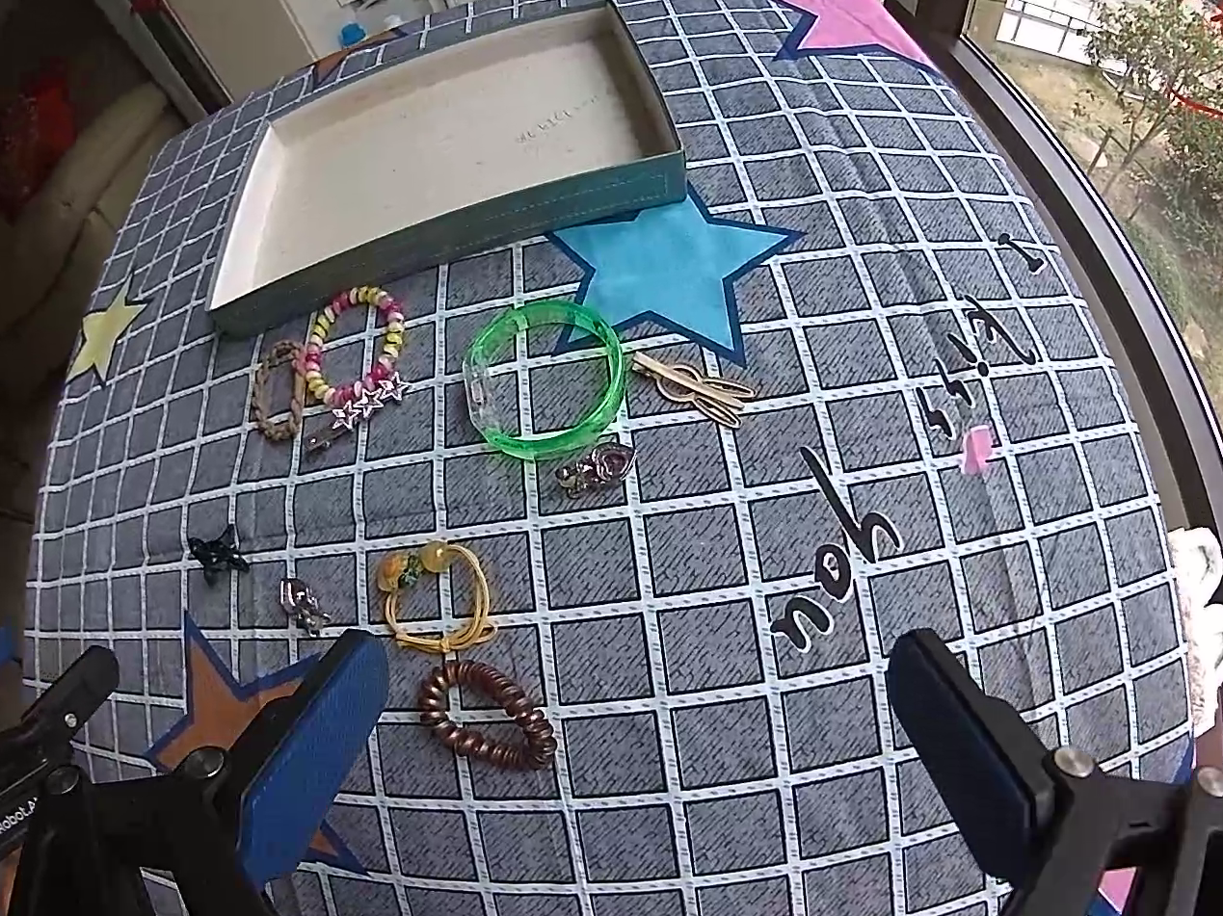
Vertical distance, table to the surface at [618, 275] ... 0 mm
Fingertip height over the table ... 102 mm
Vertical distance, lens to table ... 235 mm
